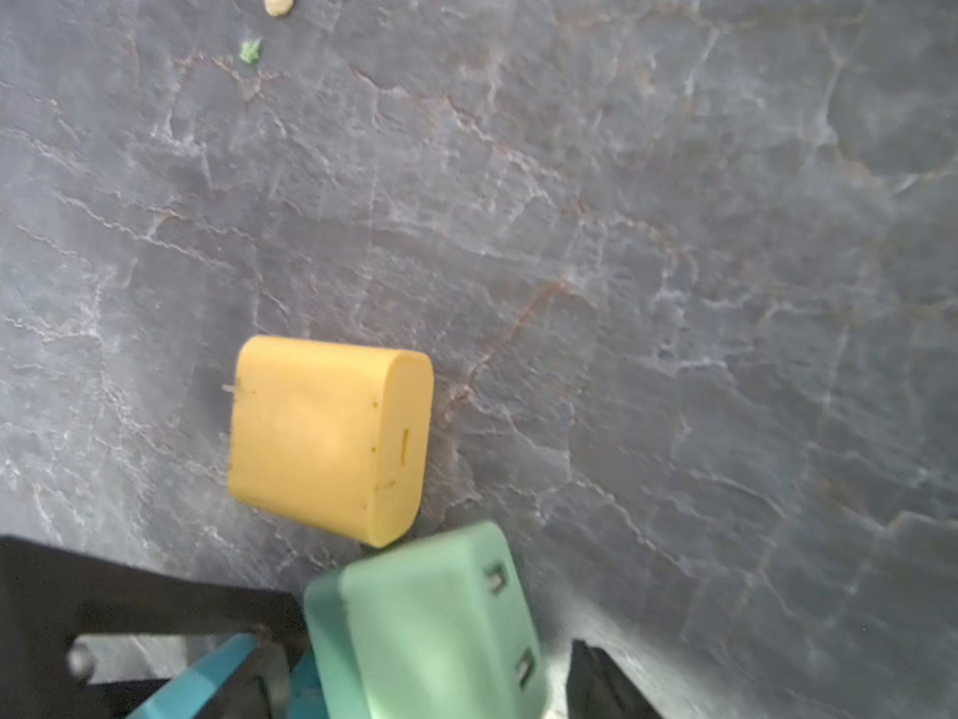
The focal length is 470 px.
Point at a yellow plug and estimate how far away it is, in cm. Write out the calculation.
Pixel: (329, 440)
Endpoints: (231, 431), (426, 452)
Size in the image = √((426 − 231)² + (452 − 431)²) = 196 px
Actual size ≈ 4.5 cm
Distance from the camera = focal length × actual size / size in the image = 470 × 4.5 / 196 = 10.8 cm
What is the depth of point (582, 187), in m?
0.10
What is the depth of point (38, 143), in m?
0.17
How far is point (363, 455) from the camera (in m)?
0.10
